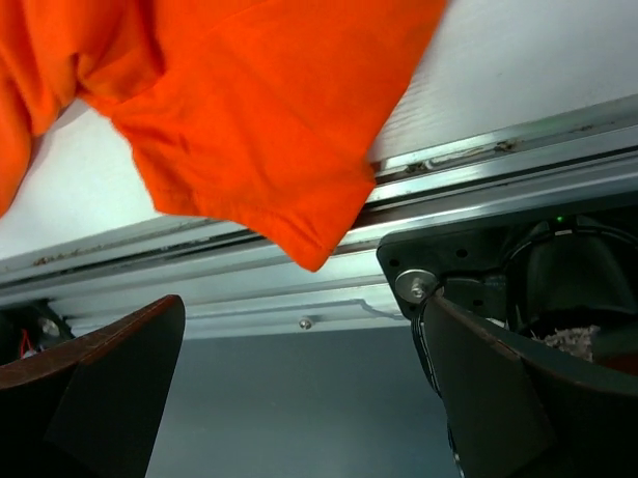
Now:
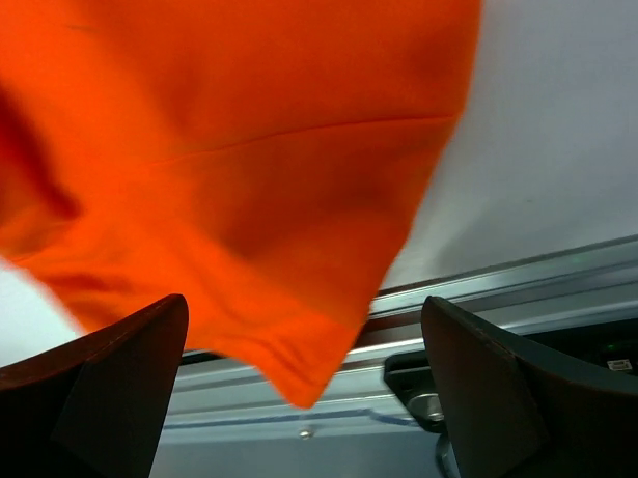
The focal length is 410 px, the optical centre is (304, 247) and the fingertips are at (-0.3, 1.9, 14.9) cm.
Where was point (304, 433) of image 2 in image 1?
[304, 323]
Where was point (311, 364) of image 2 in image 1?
[320, 232]
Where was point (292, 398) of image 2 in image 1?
[301, 261]
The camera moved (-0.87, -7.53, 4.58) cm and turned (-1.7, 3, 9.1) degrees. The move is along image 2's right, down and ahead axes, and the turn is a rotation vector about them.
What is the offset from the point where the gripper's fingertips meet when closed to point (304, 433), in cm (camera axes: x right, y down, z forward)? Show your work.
Same point in image 1: (304, 323)
Lens distortion: small
Corrected for the turn = (304, 323) rotated by (1.7, -3, -9.1) degrees = (294, 311)
Parallax in y = 311 − 433 = -122 px
Pixels from centre = 311 − 247 = 64 px
Depth = (focal length × move down − pixels from centre × move ahead) ÷ parallax = (410 × (-7.53) − 64 × 4.58) ÷ (-122) = (-3087.3 − 293.12) ÷ (-122) = -3380.42 ÷ (-122) = 27.7 cm
Right of the camera = (x − centre x) × depth ÷ focal length = (304 − 304) × 27.7 ÷ 410 = 0.0 cm
Down from the camera = (y − centre y) × depth ÷ focal length = (433 − 247) × 27.7 ÷ 410 = 12.6 cm
From the fingertips = (right, down, depth) − fingertips = (0.0, 12.6, 27.7) − (-0.3, 1.9, 14.9) = (0.3, 10.7, 12.8) cm
Between the fingers? no
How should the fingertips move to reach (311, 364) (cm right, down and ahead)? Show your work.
Same point in image 1: (320, 232)
Lens distortion: small
Corrected for the turn = (320, 232) rotated by (1.7, -3, -9.1) degrees = (295, 219)
Parallax in y = 219 − 364 = -145 px
Pixels from centre = 219 − 247 = -28 px
Depth = (focal length × move down − pixels from centre × move ahead) ÷ parallax = (410 × (-7.53) − (-28) × 4.58) ÷ (-145) = (-3087.3 − (-128.24)) ÷ (-145) = -2959.06 ÷ (-145) = 20.4 cm
Right of the camera = (x − centre x) × depth ÷ focal length = (311 − 304) × 20.4 ÷ 410 = 0.3 cm
Down from the camera = (y − centre y) × depth ÷ focal length = (364 − 247) × 20.4 ÷ 410 = 5.8 cm
From the fingertips = (right, down, depth) − fingertips = (0.3, 5.8, 20.4) − (-0.3, 1.9, 14.9) = (0.6, 3.9, 5.5) cm
Between the fingers? no
